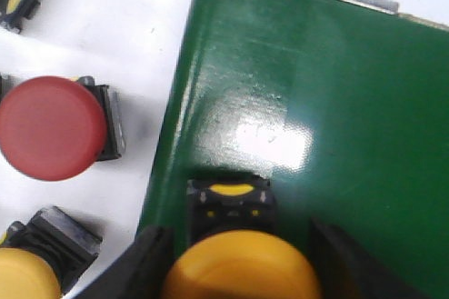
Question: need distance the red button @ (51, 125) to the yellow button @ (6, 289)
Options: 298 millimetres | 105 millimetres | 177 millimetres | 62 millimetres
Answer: 62 millimetres

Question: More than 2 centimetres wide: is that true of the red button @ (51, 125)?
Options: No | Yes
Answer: Yes

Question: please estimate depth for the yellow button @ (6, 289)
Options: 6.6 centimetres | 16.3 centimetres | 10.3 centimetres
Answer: 16.3 centimetres

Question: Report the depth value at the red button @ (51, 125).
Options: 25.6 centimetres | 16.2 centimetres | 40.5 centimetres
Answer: 16.2 centimetres

